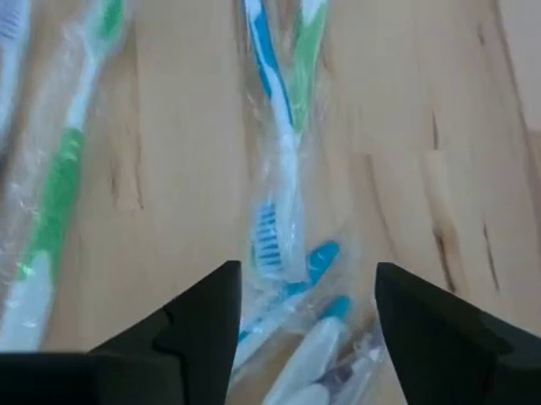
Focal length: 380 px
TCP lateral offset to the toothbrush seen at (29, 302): Left: 0.100 m
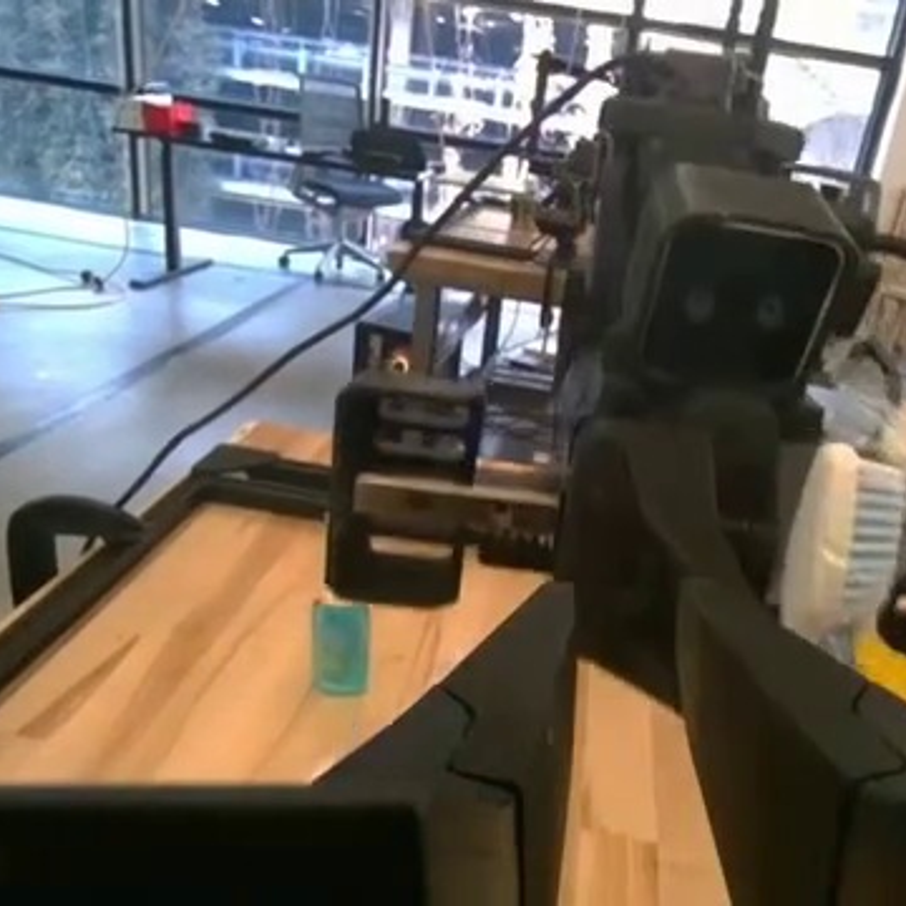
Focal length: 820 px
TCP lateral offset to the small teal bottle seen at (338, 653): Left: 0.151 m
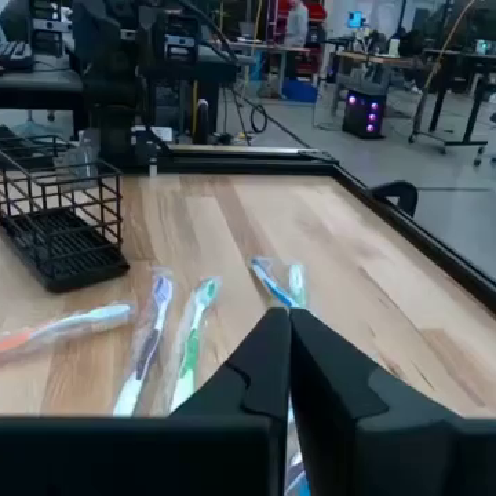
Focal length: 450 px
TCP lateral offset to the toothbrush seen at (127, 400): Left: 0.087 m
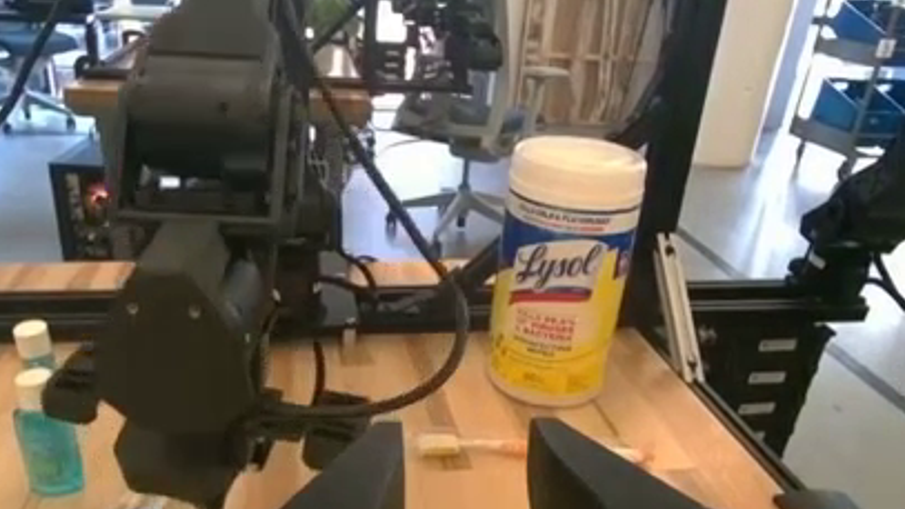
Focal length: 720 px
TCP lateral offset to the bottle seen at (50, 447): Left: 0.249 m
